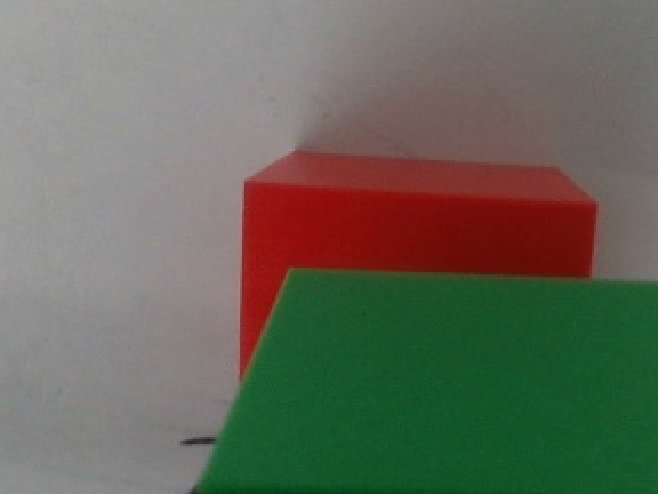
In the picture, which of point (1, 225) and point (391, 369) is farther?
point (1, 225)

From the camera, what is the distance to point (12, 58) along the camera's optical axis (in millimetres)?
199

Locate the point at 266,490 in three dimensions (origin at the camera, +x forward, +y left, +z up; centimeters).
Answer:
(8.9, 0.5, -2.1)

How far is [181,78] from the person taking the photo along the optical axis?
0.20m

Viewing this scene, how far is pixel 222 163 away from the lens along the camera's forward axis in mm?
200

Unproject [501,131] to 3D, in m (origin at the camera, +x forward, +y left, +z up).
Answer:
(0.195, -0.033, 0.022)

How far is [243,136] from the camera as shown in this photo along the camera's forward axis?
198 mm

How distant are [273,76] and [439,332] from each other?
87 mm

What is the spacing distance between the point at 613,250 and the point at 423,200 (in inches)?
2.33

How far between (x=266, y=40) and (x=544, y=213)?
0.219 ft

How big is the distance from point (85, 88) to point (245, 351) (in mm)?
66

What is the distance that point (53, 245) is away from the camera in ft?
0.68

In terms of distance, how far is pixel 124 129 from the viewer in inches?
7.85

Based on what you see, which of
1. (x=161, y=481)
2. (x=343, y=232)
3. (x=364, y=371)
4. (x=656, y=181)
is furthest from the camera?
(x=161, y=481)

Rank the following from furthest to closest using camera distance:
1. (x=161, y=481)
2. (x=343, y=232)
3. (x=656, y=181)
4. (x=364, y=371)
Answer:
(x=161, y=481) → (x=656, y=181) → (x=343, y=232) → (x=364, y=371)

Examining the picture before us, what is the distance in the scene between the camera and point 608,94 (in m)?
0.19

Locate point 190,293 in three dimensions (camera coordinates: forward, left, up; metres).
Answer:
(0.207, 0.027, -0.009)

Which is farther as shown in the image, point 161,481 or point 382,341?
point 161,481

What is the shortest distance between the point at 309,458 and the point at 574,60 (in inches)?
4.80

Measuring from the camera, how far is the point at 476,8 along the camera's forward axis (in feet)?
0.63

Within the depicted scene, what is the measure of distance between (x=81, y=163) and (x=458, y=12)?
0.08 m

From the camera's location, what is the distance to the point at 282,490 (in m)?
0.09
